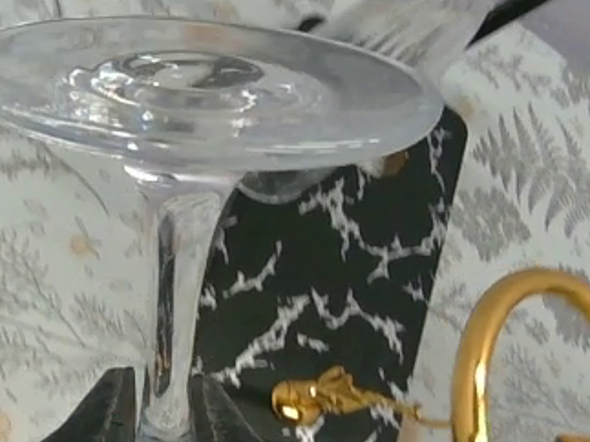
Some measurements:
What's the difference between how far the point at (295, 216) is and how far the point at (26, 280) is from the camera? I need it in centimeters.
7.8 cm.

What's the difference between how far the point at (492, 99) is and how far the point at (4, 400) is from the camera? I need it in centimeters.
26.5 cm.

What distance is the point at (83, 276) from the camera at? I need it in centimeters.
34.7 cm.

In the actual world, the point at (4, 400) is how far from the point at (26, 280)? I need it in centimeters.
5.9 cm.

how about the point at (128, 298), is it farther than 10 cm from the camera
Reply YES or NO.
YES.

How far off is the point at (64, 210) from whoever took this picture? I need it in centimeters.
35.3 cm.

